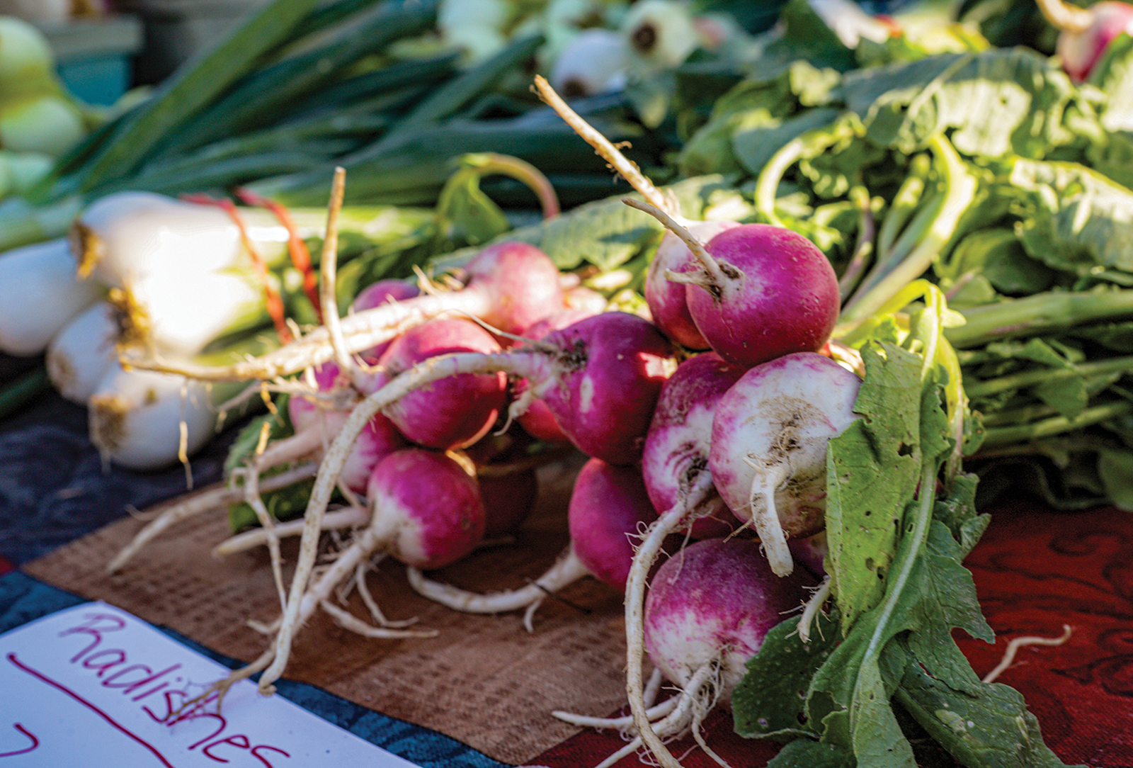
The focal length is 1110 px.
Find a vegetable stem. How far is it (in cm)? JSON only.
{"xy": [930, 239], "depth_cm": 31.5}
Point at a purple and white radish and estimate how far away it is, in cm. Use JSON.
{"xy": [560, 373], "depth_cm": 28.4}
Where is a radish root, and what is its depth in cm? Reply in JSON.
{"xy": [202, 506], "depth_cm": 33.9}
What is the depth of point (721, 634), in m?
0.25
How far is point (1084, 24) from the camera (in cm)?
43.9
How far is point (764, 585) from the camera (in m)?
0.25
